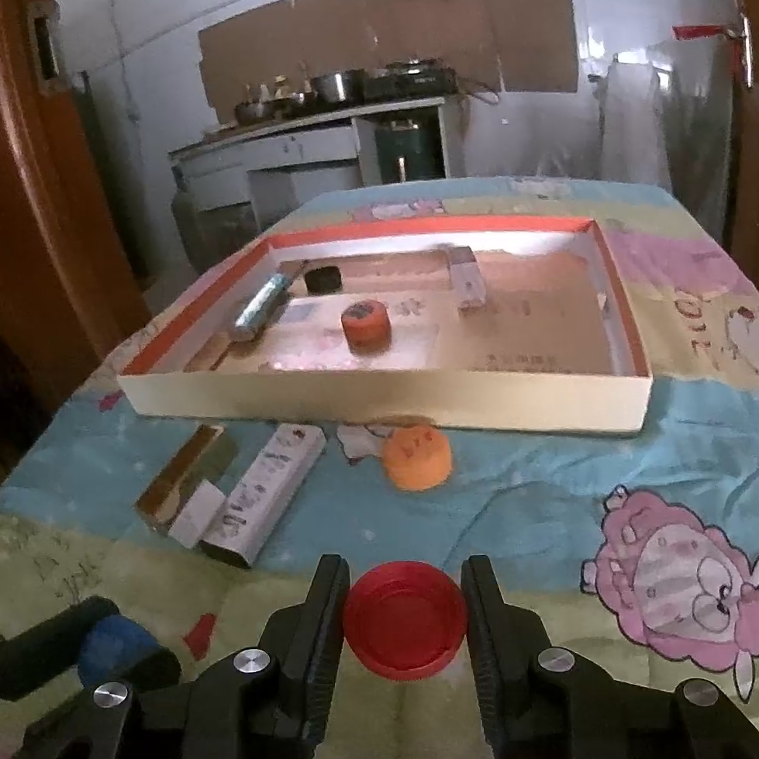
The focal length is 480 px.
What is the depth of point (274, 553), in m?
0.190
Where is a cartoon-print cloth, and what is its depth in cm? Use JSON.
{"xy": [729, 545], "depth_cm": 15.7}
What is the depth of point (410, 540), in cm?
18.5
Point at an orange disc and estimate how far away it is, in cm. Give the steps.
Location: (419, 450)
Edge pixels: (383, 464), (450, 452)
Apparent span = sqrt((450 - 383)**2 + (464 - 452)**2) = 68 px
Physical span ~ 2.9 cm
Distance from the camera = focal length * physical span / apparent span = 480 * 2.9 / 68 = 20.5 cm
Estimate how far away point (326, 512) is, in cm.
20.2
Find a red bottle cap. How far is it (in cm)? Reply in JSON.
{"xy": [406, 619], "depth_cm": 11.4}
